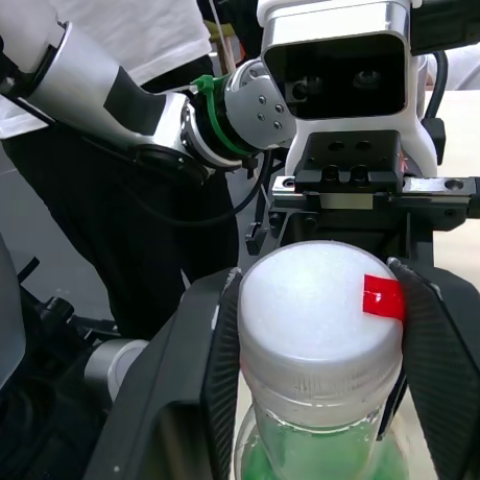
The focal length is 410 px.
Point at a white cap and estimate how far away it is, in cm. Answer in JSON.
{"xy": [320, 359], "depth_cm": 7.7}
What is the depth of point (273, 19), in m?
0.116
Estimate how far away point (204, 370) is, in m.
0.062
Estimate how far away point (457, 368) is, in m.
0.065
